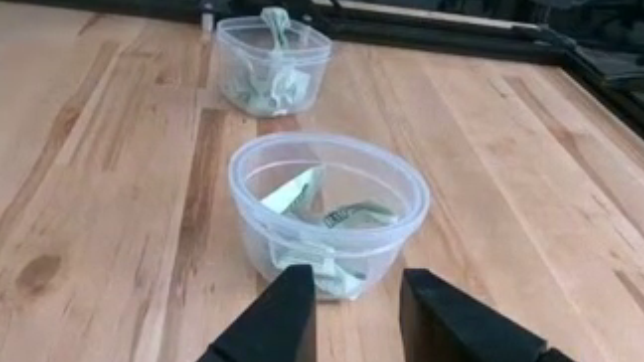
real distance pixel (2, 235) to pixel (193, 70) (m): 0.286
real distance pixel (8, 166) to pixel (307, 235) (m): 0.224
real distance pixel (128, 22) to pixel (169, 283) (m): 0.434
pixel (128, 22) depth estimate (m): 0.683
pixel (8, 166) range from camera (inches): 16.0
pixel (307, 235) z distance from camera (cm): 29.9
